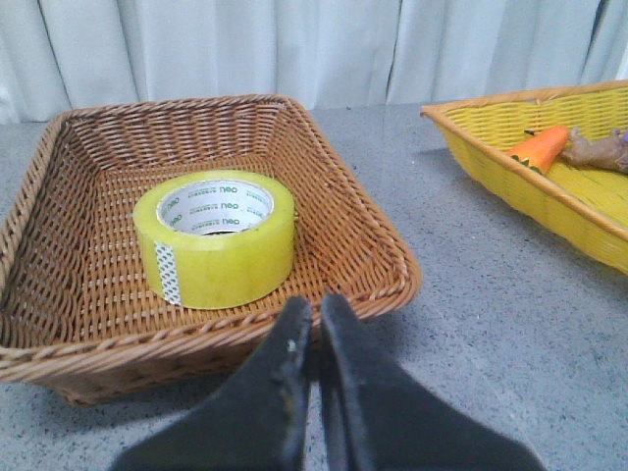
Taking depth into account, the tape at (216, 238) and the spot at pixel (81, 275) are 0.12 meters apart.
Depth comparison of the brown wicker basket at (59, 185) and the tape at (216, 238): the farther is the brown wicker basket.
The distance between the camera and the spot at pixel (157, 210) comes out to 0.33 meters.
